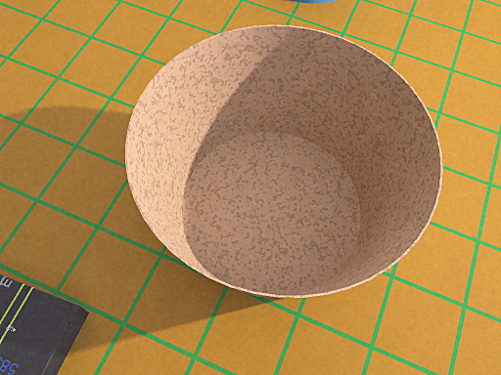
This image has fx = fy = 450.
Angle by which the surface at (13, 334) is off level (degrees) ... 0
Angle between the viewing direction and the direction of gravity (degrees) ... 27
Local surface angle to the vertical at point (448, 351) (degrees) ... 90
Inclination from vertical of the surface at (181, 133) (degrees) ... 13
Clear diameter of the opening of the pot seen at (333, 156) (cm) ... 16.8
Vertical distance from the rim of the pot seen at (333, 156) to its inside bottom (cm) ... 8.9
